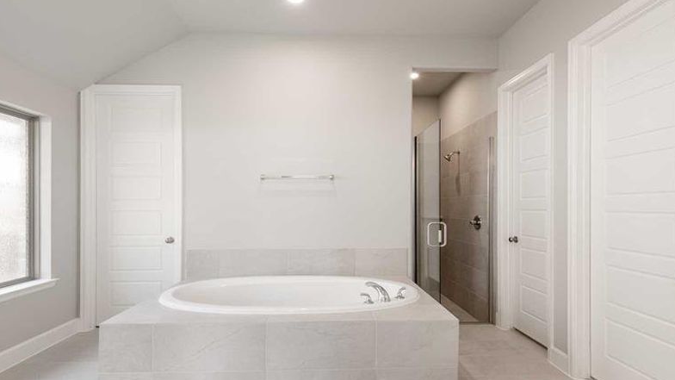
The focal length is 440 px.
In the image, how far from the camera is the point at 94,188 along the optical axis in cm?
350

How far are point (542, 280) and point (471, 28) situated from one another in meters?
1.99

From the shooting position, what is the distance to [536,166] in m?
3.14

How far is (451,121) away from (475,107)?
0.70m

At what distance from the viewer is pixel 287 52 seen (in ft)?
11.9

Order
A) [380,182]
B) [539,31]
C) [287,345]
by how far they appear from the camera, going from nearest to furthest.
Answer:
[287,345], [539,31], [380,182]

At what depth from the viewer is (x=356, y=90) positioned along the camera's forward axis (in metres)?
3.65

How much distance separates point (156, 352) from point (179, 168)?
1.73 m

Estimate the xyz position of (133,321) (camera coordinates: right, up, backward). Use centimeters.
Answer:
(-101, -66, -216)

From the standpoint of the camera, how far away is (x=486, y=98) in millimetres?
3945

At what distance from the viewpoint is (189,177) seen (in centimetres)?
354

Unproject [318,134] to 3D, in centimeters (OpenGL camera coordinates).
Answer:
(-15, 44, -361)

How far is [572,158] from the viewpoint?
2.56 meters

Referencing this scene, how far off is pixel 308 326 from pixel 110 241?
85.3 inches

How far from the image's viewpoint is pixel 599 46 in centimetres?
249

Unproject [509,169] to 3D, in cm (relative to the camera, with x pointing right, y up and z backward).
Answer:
(135, 16, -351)

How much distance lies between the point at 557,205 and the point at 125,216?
316cm

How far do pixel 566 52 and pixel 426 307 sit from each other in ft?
5.70

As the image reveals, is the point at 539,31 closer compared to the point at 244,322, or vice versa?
the point at 244,322

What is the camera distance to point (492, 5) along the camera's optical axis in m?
3.17

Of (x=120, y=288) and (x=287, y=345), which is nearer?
(x=287, y=345)

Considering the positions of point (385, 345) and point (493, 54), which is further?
point (493, 54)

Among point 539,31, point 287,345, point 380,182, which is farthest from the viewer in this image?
point 380,182
